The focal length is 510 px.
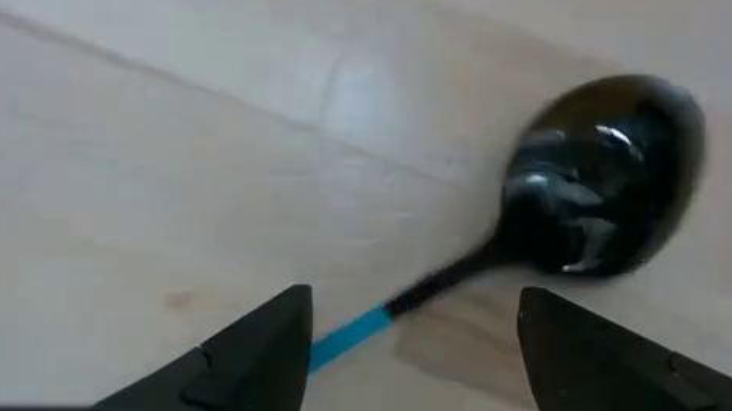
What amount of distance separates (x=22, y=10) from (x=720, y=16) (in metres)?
0.182

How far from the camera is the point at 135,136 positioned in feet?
0.418

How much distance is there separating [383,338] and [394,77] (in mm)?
66

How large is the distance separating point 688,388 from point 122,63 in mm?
136

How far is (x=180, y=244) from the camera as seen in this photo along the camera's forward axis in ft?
0.407

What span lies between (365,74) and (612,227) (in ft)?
0.230

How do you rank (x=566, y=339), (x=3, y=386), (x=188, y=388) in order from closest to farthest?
(x=188, y=388), (x=566, y=339), (x=3, y=386)

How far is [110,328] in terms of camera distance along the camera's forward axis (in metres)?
0.121

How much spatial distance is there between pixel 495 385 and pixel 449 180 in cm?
5.1

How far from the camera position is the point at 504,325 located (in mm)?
123

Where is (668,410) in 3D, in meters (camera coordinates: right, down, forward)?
(0.037, 0.025, 0.060)

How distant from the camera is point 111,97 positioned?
0.421ft

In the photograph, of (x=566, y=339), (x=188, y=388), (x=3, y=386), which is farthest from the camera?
(x=3, y=386)

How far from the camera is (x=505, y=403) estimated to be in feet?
0.397

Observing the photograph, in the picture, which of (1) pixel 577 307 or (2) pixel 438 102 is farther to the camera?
(2) pixel 438 102

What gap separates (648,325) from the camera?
4.88 inches

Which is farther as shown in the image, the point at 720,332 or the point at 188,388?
the point at 720,332

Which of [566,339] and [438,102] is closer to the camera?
[566,339]

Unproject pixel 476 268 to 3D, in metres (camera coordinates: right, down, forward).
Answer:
(0.027, 0.015, 0.125)

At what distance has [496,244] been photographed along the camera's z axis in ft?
0.410

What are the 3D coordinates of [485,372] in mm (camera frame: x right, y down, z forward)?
(29, 41, 122)

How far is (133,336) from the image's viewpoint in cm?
12.1

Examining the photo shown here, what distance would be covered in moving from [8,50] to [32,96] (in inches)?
0.53
